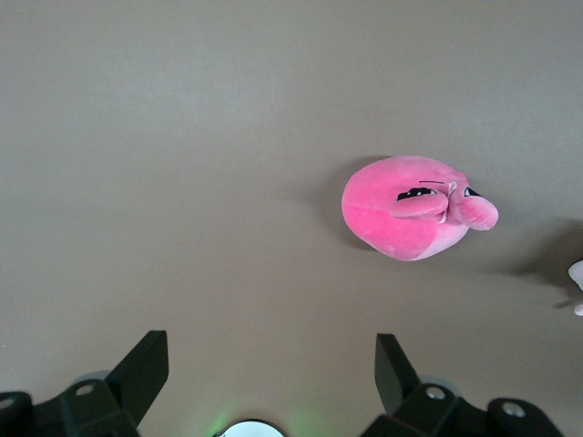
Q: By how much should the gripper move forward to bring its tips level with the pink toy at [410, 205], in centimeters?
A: 25
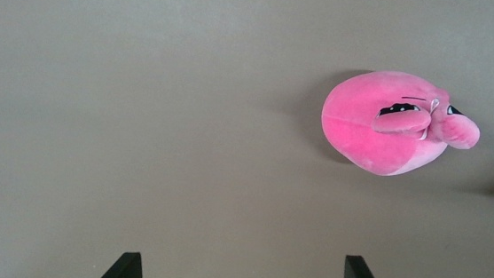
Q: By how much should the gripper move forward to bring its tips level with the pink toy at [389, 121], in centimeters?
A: 24
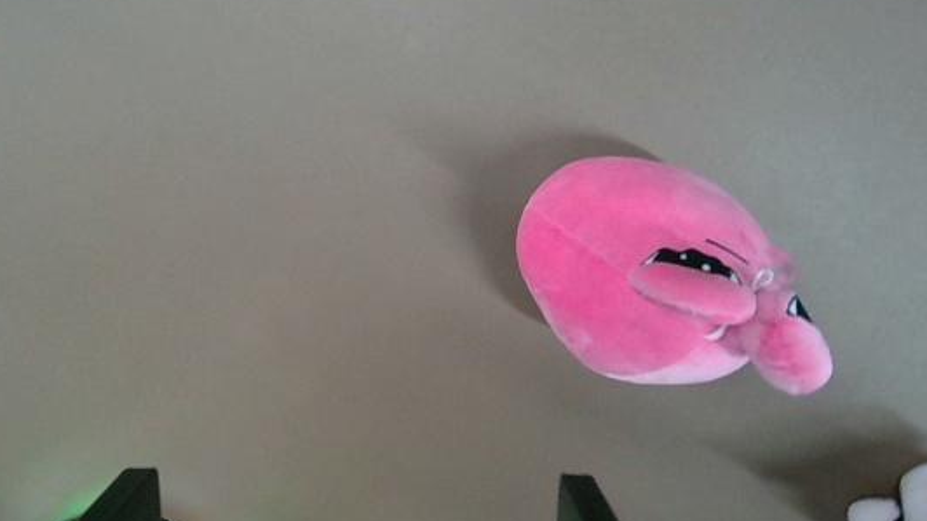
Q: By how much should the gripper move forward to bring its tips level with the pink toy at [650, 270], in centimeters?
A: 21
